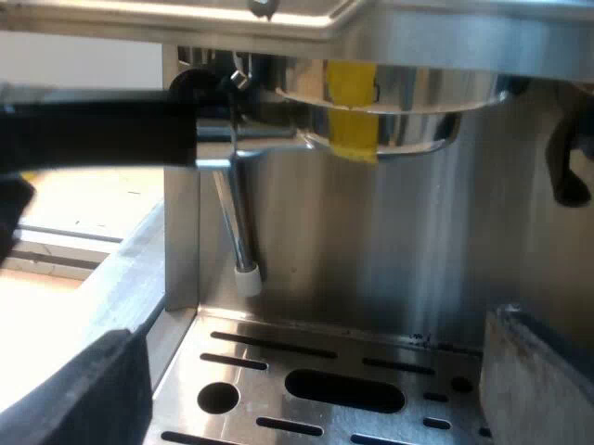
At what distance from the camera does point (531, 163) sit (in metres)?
0.248

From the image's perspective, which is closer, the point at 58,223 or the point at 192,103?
the point at 192,103

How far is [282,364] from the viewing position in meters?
0.280

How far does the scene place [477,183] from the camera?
25.6 cm

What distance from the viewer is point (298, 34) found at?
12.4 cm

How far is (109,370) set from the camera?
86 millimetres

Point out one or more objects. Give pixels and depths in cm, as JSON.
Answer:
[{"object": "drip tray", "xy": [270, 345], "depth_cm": 29.2}, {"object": "machine", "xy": [371, 250], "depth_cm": 28.1}]

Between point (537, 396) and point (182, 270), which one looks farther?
point (182, 270)

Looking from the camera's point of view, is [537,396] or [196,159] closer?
[537,396]

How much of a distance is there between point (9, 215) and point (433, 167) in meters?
0.171

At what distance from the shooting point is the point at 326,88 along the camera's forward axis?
14.9cm

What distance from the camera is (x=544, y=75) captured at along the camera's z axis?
0.395 feet

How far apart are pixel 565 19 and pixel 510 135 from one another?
135mm

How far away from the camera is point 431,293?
286 millimetres

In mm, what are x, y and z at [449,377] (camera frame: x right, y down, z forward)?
(70, 71, 277)

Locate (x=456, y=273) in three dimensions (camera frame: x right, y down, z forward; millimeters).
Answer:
(74, 20, 278)

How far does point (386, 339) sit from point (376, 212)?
72 mm

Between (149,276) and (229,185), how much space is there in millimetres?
107
